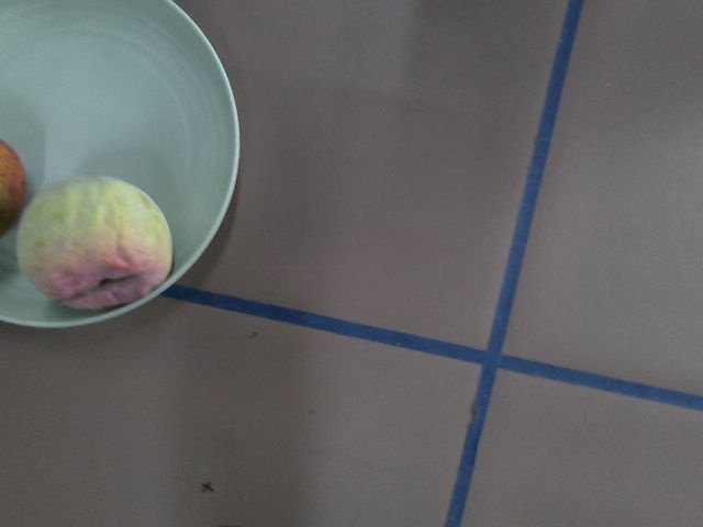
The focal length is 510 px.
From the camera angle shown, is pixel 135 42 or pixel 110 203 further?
pixel 135 42

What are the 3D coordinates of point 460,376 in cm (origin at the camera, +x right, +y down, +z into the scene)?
(7.2, 7.7, 34.1)

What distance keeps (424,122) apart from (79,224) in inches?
8.64

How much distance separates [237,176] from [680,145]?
0.300 meters

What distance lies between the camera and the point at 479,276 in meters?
0.342

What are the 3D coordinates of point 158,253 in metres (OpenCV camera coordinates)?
(-0.112, -0.005, 0.293)

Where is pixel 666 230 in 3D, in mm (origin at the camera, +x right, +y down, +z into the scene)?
(212, -22, 343)

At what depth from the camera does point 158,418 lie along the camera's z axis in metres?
0.339

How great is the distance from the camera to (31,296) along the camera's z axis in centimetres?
31.8

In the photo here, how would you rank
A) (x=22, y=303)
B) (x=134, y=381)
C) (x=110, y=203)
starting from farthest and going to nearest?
1. (x=134, y=381)
2. (x=22, y=303)
3. (x=110, y=203)

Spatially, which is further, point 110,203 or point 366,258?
point 366,258

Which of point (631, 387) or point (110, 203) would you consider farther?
point (631, 387)

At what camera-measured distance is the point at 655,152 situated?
343 millimetres

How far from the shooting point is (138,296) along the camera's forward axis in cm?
30.3

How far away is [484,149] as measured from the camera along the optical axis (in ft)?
1.122

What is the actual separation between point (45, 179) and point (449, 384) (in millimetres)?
299

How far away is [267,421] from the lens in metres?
0.340

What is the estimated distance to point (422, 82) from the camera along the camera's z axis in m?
0.342

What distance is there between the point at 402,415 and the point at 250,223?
16.4 cm

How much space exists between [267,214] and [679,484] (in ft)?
1.093

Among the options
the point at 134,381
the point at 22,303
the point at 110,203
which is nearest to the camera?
the point at 110,203

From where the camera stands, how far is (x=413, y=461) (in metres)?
0.340

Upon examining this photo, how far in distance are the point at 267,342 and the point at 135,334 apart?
8.8 cm
